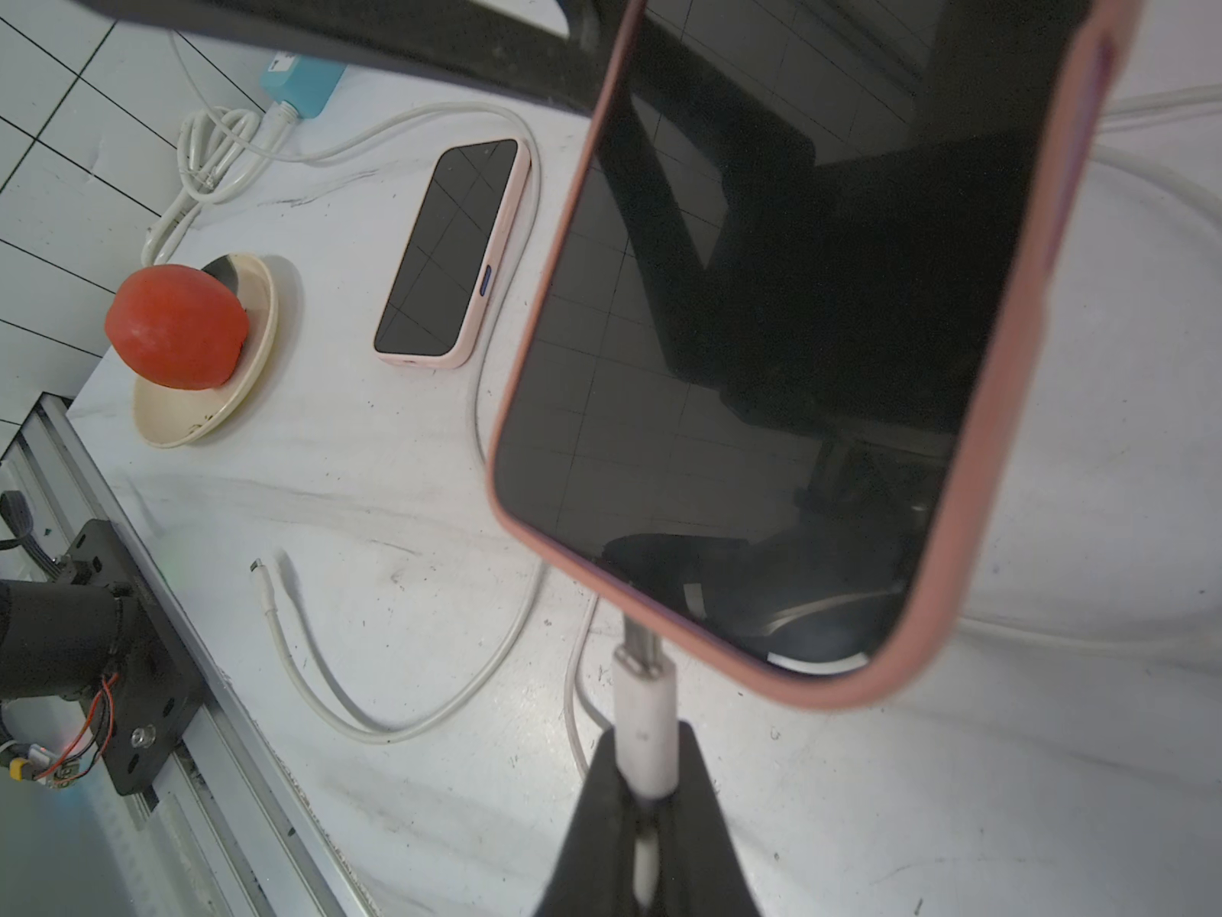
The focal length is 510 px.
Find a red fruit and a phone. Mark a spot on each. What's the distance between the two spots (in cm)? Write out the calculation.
Red fruit: pixel (174, 319), depth ≈ 34.1 cm
Phone: pixel (434, 310), depth ≈ 31.3 cm
Offset across the image ≈ 18.5 cm
Depth offset = 34.1 - 31.3 = 2.8 cm
Total distance = √(offset across the image² + depth offset²) = √(18.5² + 2.8²) = 18.7 cm
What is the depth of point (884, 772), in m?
0.179
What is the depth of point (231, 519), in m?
0.341
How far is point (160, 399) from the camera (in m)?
0.394
